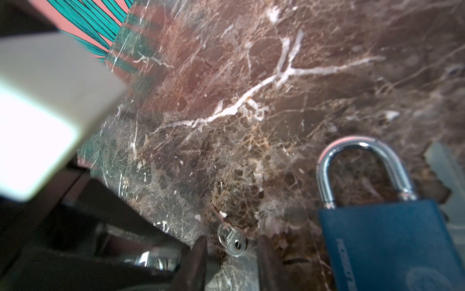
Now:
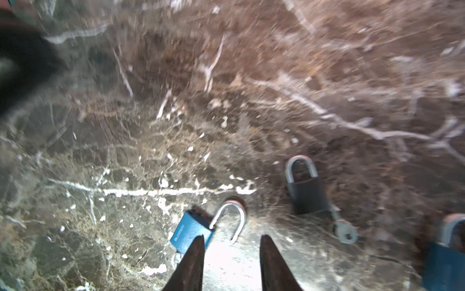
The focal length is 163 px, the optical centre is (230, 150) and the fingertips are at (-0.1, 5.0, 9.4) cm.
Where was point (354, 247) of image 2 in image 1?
[252, 257]
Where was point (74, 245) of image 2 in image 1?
out of view
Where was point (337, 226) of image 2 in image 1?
[226, 237]
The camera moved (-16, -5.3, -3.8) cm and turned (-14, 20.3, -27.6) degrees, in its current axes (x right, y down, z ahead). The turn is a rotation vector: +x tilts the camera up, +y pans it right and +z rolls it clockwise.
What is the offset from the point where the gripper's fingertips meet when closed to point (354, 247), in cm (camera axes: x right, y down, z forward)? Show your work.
Match in image 1: (252, 257)
Lens distortion: small
Corrected for the turn = (252, 257) rotated by (14, -20.3, 27.6) degrees = (155, 198)
Disparity in x = 155 - 354 = -199 px
Pixels from centre = 155 - 230 = -75 px
Depth = (focal length * move right - pixels from centre * move ahead) / disparity = (163 * (-16) - (-75) * (-3.8)) / (-199) = (-2608 - 285) / (-199) = -2893 / (-199) = 14.5 cm
Right of the camera ~ 11.1 cm
Down from the camera ~ 8.0 cm
Offset = (right, down, depth) - fingertips = (11.1, 8.0, 14.5) - (-0.1, 5.0, 9.4) = (11.2, 3.0, 5.1) cm
Between the fingers? no
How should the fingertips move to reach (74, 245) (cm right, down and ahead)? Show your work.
Match in image 1: out of view, so can't triangulate
Estimated depth ~ 21.5 cm
Right of the camera ~ -20.7 cm
Down from the camera ~ 11.6 cm
Offset = (right, down, depth) - fingertips = (-20.7, 11.6, 21.5) - (-0.1, 5.0, 9.4) = (-20.6, 6.6, 12.1) cm
Between the fingers? no
